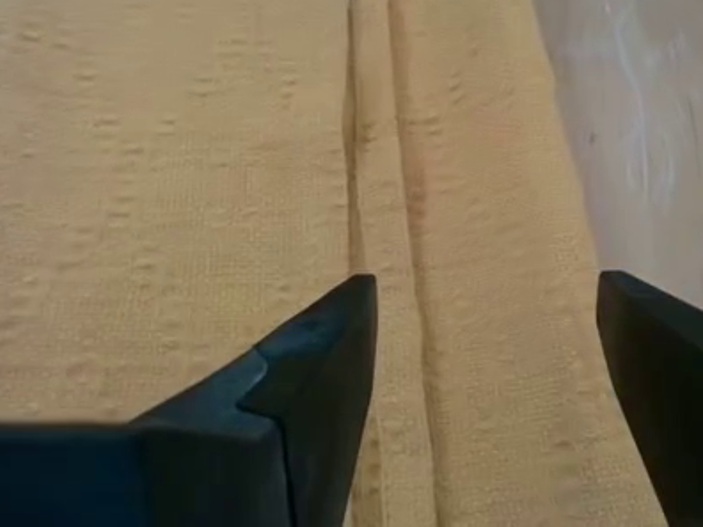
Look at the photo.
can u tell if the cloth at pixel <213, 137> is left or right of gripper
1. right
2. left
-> 2.
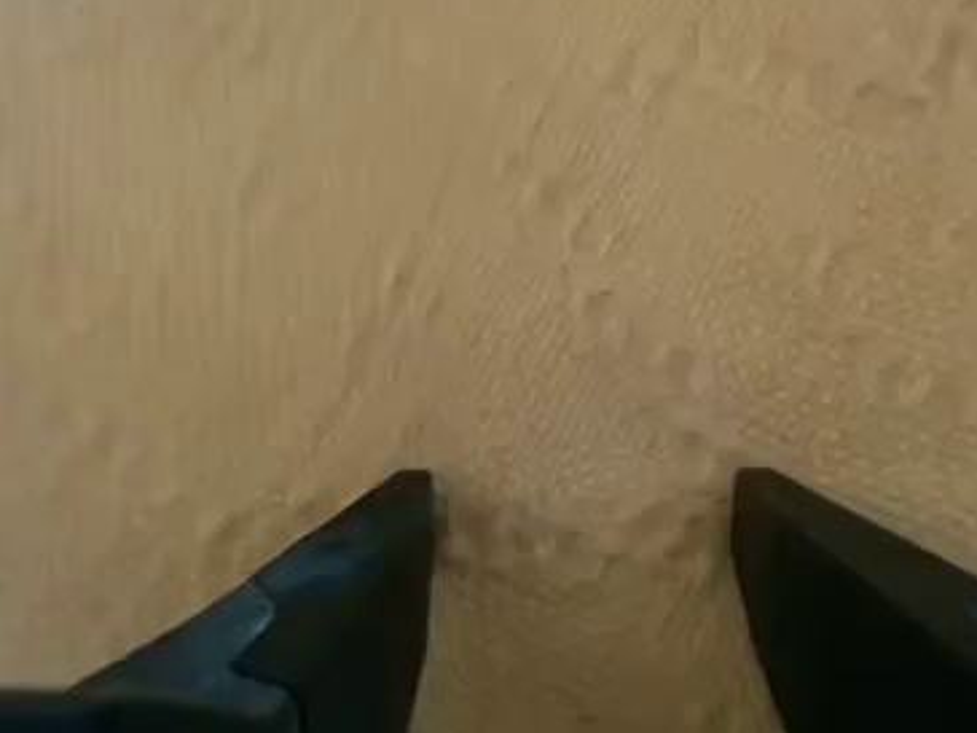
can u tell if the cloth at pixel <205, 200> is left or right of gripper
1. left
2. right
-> 1.
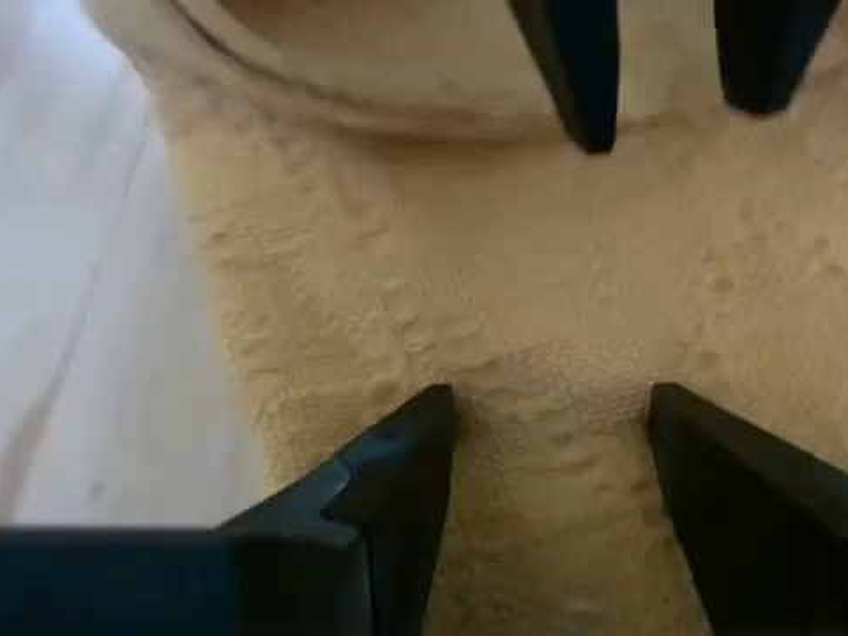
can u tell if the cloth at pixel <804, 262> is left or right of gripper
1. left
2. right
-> 2.
